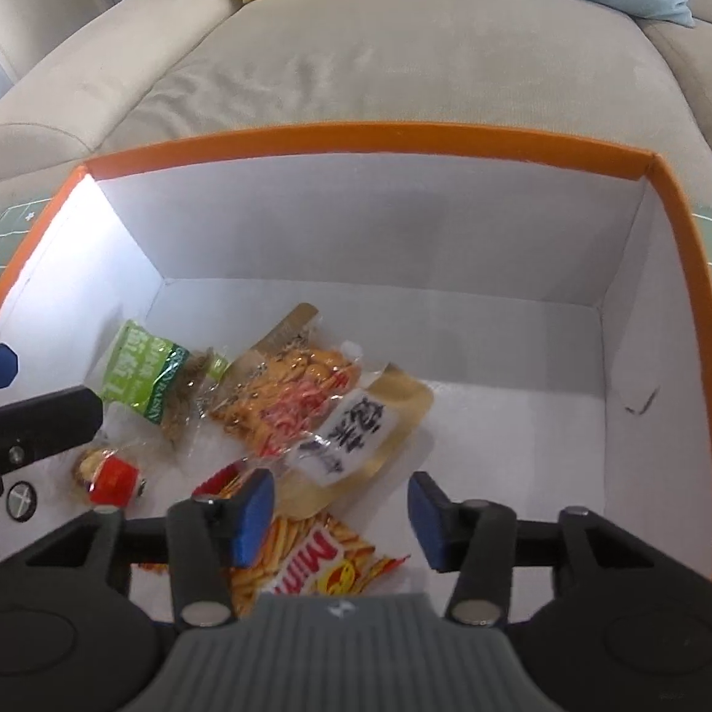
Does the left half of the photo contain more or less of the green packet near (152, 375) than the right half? More
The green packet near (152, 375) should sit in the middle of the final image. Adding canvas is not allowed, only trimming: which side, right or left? Right
